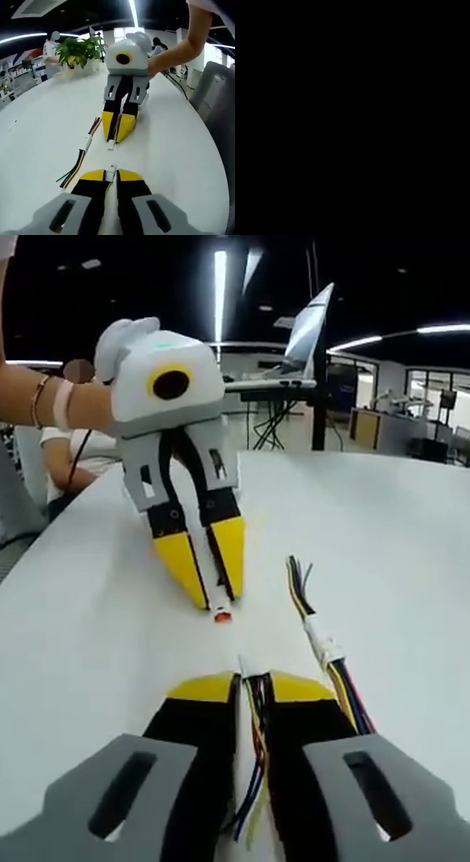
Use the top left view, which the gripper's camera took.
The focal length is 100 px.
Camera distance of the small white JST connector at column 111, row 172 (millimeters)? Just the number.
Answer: 114
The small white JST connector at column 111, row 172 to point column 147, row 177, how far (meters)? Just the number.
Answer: 0.048
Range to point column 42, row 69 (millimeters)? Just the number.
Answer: 3589
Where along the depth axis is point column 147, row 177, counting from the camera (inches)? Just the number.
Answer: 4.4
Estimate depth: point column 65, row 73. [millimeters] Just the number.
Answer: 603
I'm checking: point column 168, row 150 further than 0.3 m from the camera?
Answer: Nope.
